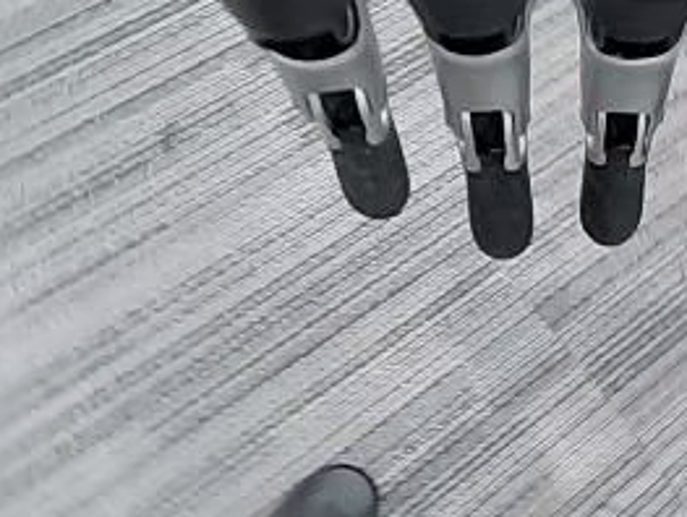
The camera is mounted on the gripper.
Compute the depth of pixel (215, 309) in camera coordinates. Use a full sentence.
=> The estimated depth of pixel (215, 309) from the camera is 0.599 meters.
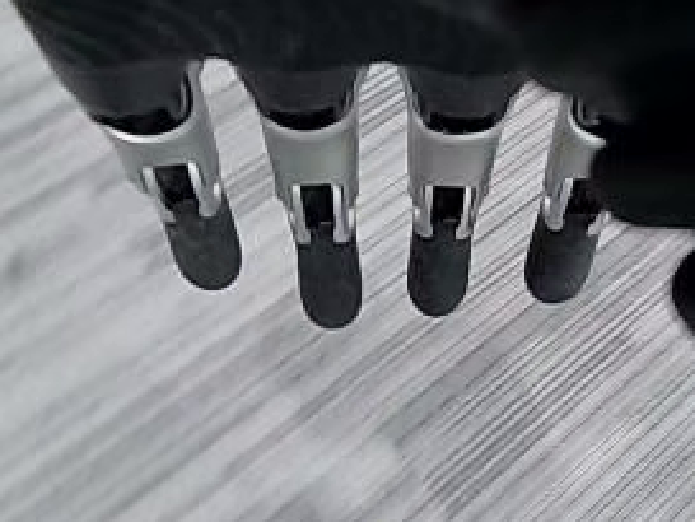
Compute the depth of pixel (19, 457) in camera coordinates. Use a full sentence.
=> The estimated depth of pixel (19, 457) from the camera is 0.542 meters.
